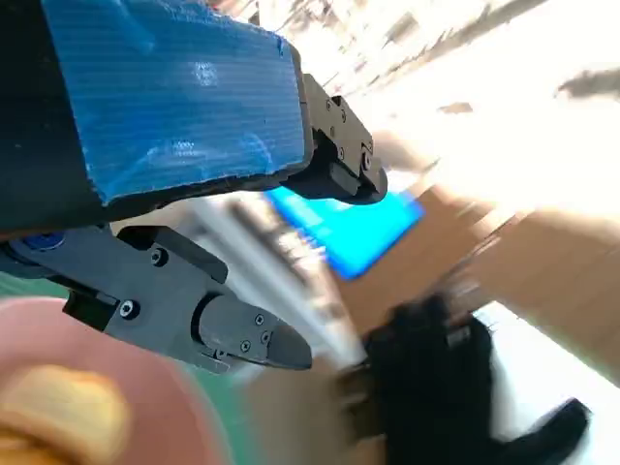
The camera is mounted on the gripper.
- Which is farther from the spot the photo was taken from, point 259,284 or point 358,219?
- Point 358,219
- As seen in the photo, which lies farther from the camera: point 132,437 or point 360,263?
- Point 360,263
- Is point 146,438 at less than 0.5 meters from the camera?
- Yes
